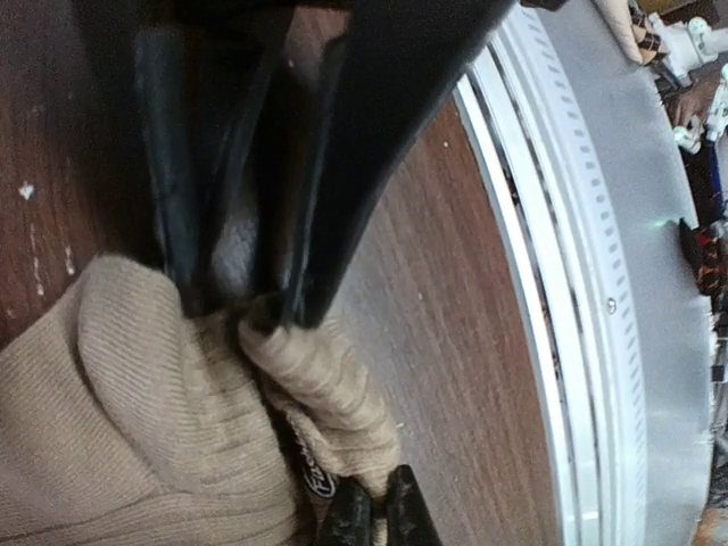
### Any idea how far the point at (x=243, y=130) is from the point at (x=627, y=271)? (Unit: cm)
around 25 cm

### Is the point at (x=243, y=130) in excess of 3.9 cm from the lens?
yes

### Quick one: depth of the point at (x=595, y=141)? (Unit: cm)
around 22 cm

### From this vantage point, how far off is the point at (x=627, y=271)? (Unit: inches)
around 9 in

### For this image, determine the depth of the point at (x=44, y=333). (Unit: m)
around 0.06 m

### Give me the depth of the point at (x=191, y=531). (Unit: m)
around 0.07 m

